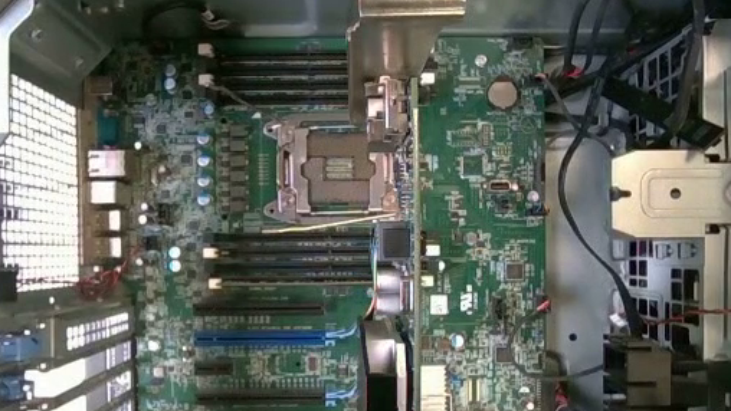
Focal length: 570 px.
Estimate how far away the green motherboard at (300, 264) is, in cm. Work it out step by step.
Real span: about 28.7 cm
Opposite edges: (128, 273), (544, 253)
Apparent span = sqrt((544 - 128)^2 + (273 - 253)^2) = 416 px
Distance = focal length * real span / apparent span = 570 * 28.7 / 416 = 39.3 cm
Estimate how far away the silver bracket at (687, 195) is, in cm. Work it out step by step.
Real span: about 4.7 cm
Opposite edges: (687, 151), (687, 236)
Apparent span = 236 - 151 = 85 px
Distance = focal length * real span / apparent span = 570 * 4.7 / 85 = 31.5 cm
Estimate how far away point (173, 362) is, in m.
0.392
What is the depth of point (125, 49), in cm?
38.9
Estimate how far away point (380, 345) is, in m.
0.149
